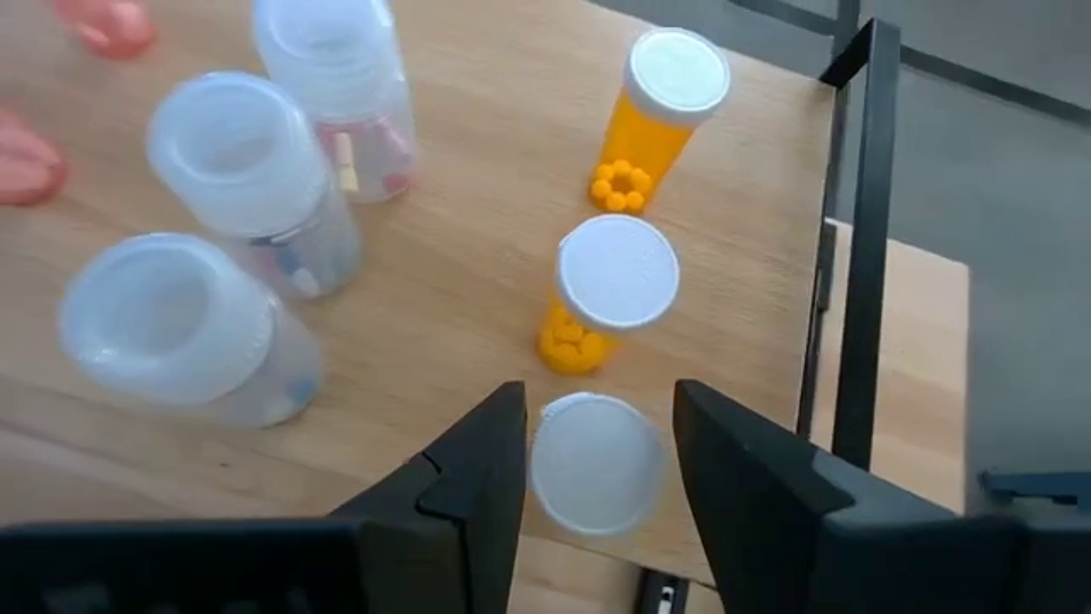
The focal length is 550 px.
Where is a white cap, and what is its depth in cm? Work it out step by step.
Location: (616, 258)
Opposite edges: (558, 273), (679, 273)
Apparent span = 679 − 558 = 121 px
Actual span ≈ 2.6 cm
Depth = focal length × actual span ÷ apparent span = 550 × 2.6 ÷ 121 = 11.8 cm
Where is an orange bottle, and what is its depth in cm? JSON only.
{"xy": [675, 86], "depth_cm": 13.5}
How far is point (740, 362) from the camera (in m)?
0.181
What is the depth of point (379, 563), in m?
0.038
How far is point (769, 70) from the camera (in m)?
0.221
